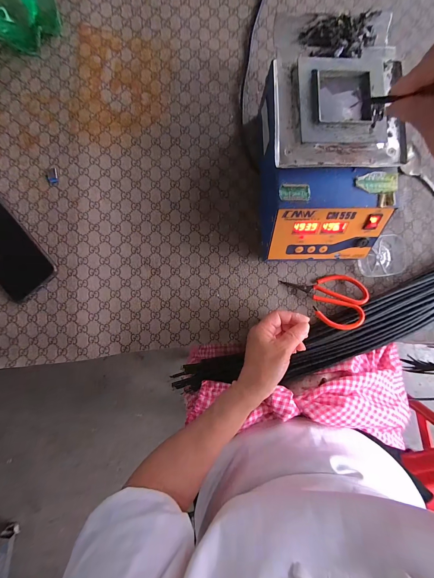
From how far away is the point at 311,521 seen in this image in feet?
0.649

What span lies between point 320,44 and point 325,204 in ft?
0.559

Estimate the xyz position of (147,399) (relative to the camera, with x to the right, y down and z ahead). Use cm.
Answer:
(-36.6, 57.7, 127.5)

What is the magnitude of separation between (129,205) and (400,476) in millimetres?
554

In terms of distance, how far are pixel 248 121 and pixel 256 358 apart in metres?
0.340

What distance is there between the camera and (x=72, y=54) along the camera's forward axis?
13.79 inches

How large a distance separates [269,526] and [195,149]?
44.1cm

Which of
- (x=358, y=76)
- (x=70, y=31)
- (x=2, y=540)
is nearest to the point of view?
(x=358, y=76)

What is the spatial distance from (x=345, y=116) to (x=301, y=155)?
0.059 metres

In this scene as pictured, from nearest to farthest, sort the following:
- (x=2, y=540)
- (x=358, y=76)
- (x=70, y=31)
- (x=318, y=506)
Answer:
(x=318, y=506)
(x=358, y=76)
(x=70, y=31)
(x=2, y=540)

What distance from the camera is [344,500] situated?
8.12 inches

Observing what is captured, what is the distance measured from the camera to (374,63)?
266 mm

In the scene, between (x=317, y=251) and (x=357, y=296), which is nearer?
(x=317, y=251)

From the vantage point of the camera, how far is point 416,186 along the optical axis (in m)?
0.368

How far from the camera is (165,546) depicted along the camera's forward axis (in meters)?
0.203

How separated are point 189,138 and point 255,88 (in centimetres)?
12.2

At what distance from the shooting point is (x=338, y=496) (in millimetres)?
209

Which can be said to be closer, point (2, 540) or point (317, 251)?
point (317, 251)

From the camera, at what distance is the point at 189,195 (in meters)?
0.366

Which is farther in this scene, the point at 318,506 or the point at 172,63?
the point at 172,63

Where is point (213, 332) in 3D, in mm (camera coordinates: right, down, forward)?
(-5, 65, 367)

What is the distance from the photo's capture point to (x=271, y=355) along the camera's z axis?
286 millimetres

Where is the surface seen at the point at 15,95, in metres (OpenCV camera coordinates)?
(-0.294, -0.283, 0.356)
